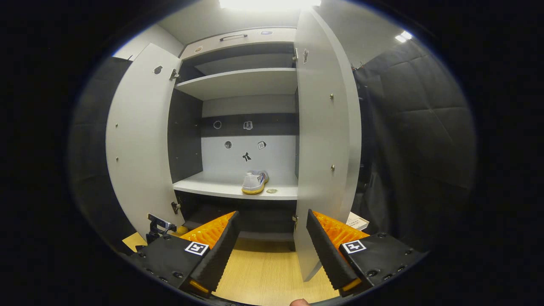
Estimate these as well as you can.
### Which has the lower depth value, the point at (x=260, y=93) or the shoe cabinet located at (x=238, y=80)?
The shoe cabinet located at (x=238, y=80)

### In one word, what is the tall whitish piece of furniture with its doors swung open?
Cabinet

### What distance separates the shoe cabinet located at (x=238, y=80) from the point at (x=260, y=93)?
17.7 centimetres

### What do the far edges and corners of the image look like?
They are black, with the scene showing inside a rounded fisheye view.

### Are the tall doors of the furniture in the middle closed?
No, the tall doors are open.

